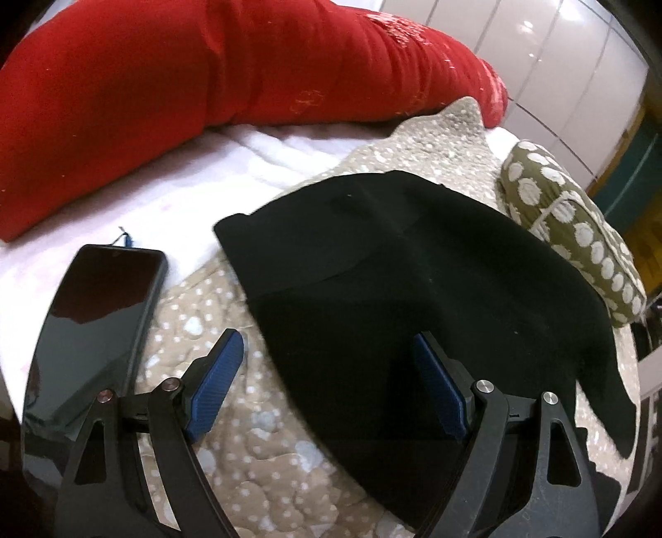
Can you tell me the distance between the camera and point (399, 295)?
0.125 meters

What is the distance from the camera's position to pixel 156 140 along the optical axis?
0.470ft

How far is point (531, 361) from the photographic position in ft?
0.352

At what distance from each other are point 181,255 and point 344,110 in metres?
0.233

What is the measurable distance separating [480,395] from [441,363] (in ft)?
0.072

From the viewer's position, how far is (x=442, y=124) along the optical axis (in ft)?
1.110

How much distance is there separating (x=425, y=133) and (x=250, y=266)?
1.077ft

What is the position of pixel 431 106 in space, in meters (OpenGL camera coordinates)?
(0.160, 0.254, -0.311)

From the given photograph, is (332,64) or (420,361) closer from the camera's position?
(420,361)

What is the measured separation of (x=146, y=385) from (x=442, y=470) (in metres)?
0.138

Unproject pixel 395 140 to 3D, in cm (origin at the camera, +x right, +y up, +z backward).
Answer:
(8.2, 15.9, -27.6)

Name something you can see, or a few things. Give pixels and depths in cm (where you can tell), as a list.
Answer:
- pants [414,290]: 12.6 cm
- black phone [95,315]
- bedspread [248,447]: 8.4 cm
- red pillow [166,91]: 11.2 cm
- olive dotted cushion [579,236]

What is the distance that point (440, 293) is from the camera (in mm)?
128

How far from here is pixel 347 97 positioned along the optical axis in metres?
0.227

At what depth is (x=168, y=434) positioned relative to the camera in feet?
0.161

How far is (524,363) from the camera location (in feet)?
0.352

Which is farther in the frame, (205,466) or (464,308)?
(464,308)

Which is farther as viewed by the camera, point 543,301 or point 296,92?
point 296,92
